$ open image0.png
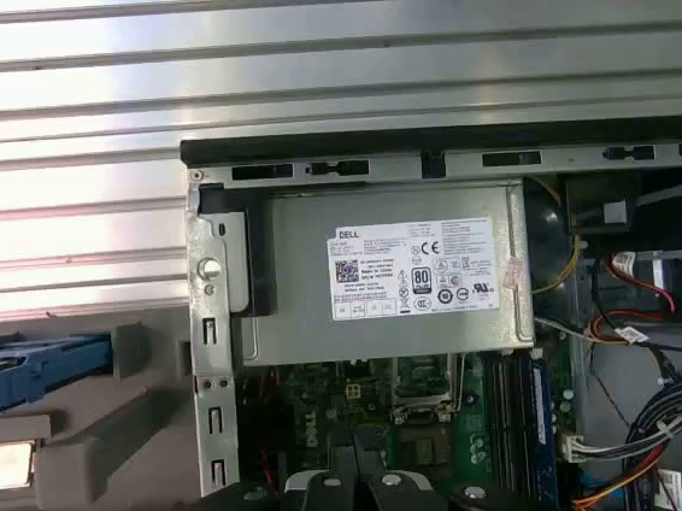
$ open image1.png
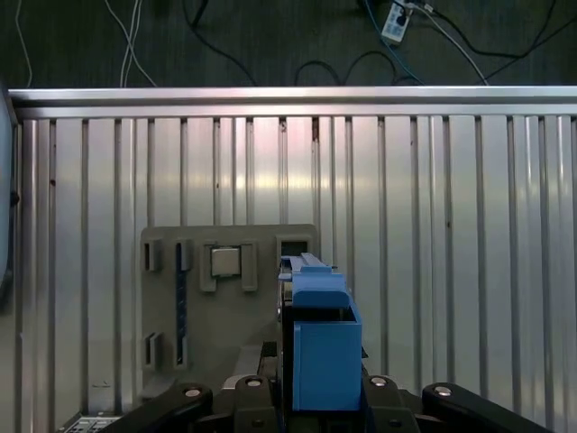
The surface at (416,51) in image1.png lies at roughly 1286 mm from the camera.
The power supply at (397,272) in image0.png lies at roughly 222 mm from the camera.
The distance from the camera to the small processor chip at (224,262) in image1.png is 411 mm.
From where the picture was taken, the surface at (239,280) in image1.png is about 418 mm away.
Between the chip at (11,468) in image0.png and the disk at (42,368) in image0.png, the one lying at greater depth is the chip.
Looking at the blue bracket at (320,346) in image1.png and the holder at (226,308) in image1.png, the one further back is the holder.
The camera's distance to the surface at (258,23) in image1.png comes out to 1279 mm.
